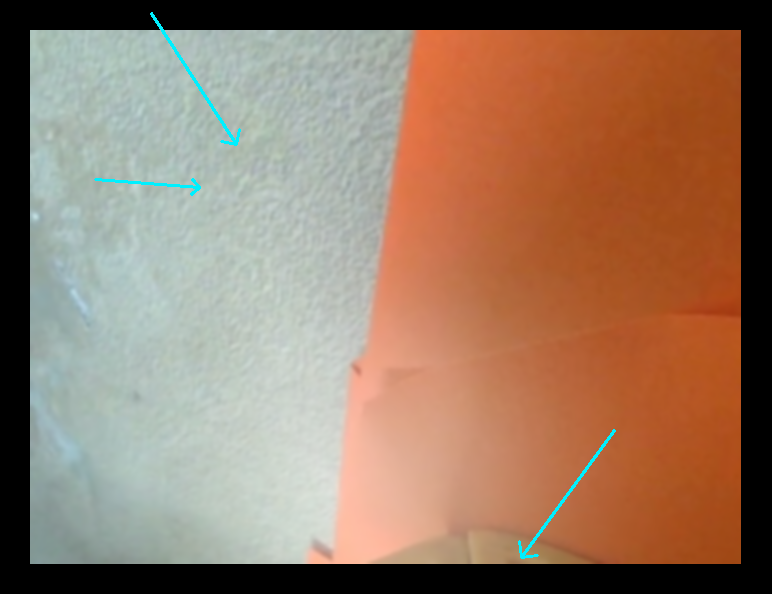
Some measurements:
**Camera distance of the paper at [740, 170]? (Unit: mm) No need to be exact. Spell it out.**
fifty-five millimetres

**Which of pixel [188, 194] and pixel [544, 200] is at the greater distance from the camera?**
pixel [188, 194]

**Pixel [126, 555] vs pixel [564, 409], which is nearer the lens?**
pixel [564, 409]

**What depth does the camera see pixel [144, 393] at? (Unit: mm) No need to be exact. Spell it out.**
one hundred twenty-three millimetres

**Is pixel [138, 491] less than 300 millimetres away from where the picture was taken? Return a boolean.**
true

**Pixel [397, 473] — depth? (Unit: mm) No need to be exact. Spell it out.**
ninety millimetres

